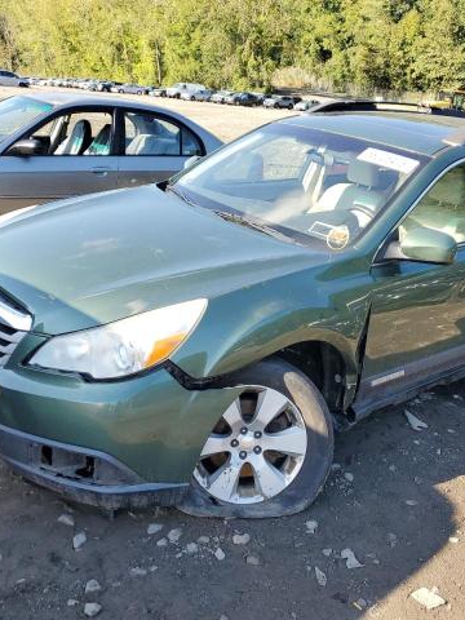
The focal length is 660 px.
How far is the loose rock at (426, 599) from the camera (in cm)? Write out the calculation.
Edges: (410, 594), (446, 602)
Real size: about 15.1 cm
Size in pixels = sqrt((446 - 410)^2 + (602 - 594)^2) = 37 px
Distance from the camera = focal length * real size / size in pixels = 660 * 15.1 / 37 = 269.4 cm
